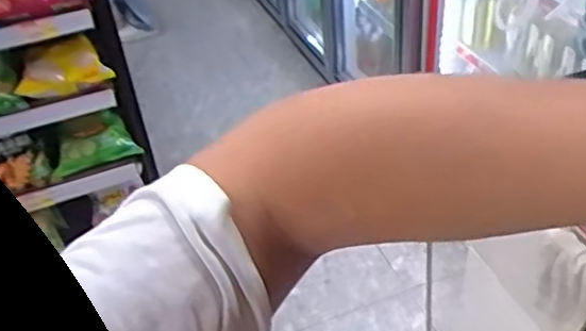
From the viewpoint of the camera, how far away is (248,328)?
1.003 feet

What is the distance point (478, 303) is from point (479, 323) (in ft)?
0.333

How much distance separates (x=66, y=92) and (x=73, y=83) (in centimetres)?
2.8

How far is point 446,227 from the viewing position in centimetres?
30.1

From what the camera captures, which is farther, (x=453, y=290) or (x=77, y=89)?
(x=453, y=290)

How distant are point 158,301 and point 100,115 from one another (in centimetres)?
149.5

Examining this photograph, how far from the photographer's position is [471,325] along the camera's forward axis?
2127 millimetres

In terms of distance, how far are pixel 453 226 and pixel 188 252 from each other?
121mm

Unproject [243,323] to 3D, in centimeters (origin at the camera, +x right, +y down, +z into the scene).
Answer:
(-2.3, 7.2, 30.2)

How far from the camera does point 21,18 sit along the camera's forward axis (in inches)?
56.51

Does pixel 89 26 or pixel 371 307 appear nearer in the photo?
pixel 89 26

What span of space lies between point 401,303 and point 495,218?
2036 millimetres

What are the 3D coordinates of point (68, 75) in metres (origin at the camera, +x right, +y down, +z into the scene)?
(-0.527, -0.212, 1.541)

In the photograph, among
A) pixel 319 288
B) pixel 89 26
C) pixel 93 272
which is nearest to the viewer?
pixel 93 272

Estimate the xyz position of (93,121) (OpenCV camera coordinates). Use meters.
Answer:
(-0.525, -0.114, 1.724)

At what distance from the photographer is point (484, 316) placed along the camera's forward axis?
213.4cm

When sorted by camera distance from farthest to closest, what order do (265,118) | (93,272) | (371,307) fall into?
1. (371,307)
2. (265,118)
3. (93,272)

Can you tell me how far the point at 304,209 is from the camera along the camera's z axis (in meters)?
0.316

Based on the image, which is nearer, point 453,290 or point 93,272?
point 93,272

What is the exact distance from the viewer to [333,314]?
7.508 feet

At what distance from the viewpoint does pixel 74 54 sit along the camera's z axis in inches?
62.01

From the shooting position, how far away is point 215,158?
0.345 metres

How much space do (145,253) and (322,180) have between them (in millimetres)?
88
